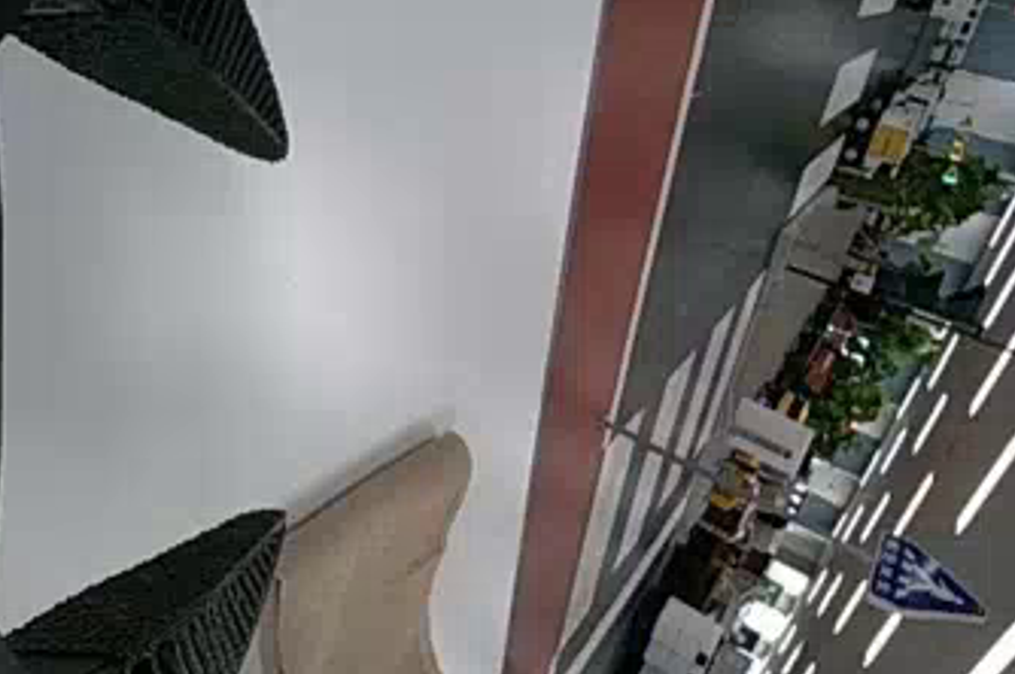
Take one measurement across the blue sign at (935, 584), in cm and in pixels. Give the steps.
True size ≈ 43.4 cm
Edges: (873, 569), (970, 593)
Size in pixels = √((970 − 873)² + (593 − 569)²) = 100 px
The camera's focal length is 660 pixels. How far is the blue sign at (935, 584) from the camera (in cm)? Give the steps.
Depth = focal length × true size / size in pixels = 660 × 43.4 / 100 = 286.4 cm
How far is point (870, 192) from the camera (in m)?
8.022
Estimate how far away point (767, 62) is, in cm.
386.0
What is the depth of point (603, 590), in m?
5.946
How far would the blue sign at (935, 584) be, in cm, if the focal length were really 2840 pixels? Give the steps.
Depth = focal length × true size / size in pixels = 2840 × 43.4 / 100 = 1232.6 cm
